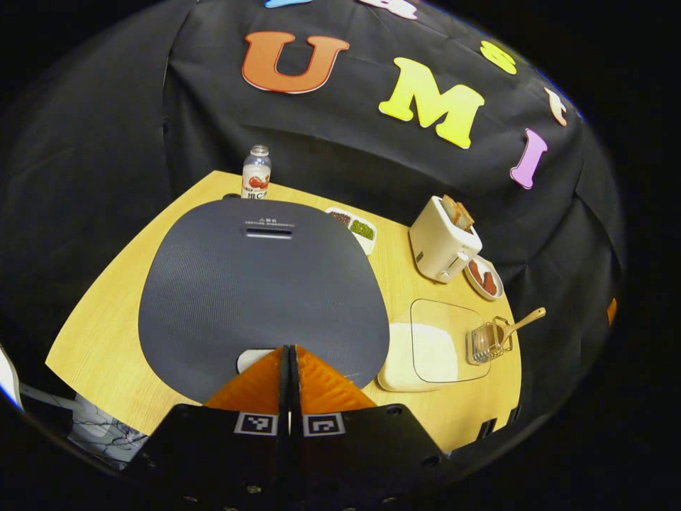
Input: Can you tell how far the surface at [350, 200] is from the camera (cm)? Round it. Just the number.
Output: 74
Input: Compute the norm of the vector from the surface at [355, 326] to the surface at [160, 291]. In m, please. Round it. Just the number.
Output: 0.16
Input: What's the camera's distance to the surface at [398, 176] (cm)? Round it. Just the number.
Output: 68
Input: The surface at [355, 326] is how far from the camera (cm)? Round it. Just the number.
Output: 17
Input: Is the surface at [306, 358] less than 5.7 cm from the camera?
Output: No.
